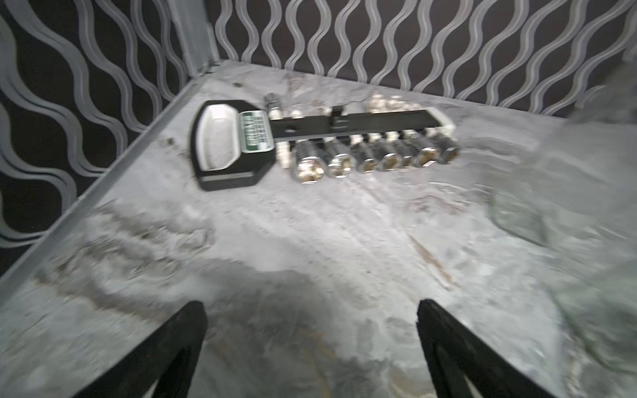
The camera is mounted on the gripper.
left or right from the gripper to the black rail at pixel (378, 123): right
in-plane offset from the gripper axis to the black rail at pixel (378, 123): 82mm to the right, then 29mm up
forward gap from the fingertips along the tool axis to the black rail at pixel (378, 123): 223mm
